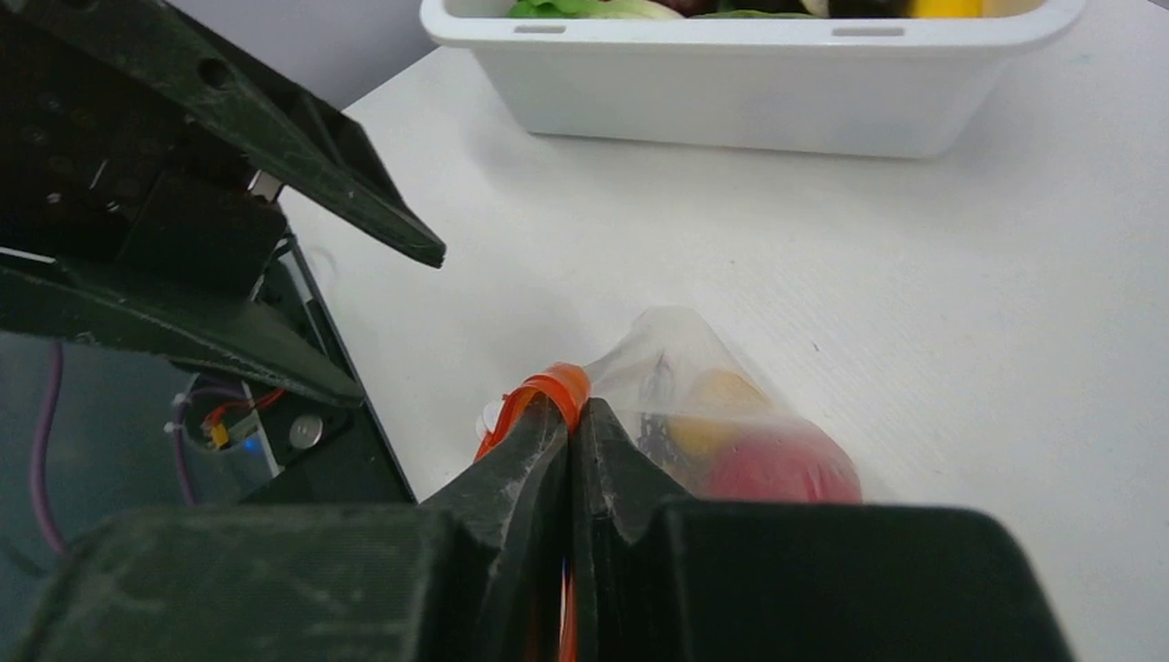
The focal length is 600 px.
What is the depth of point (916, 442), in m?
0.380
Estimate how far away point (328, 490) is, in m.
0.460
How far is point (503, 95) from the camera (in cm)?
50.5
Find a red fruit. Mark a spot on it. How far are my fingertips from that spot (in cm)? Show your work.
Where the fingertips would meet: pixel (569, 401), depth ≈ 14.9 cm
Red fruit: pixel (789, 465), depth ≈ 35.0 cm
Ahead = object depth − fingertip depth = 35.0 − 14.9 = 20.1 cm
Right of the fingertips ≈ 12.6 cm
Down from the fingertips ≈ 6.3 cm
Straight-line distance = √(ahead² + right² + down²) = √(20.1² + 12.6² + 6.3²) = 24.5 cm
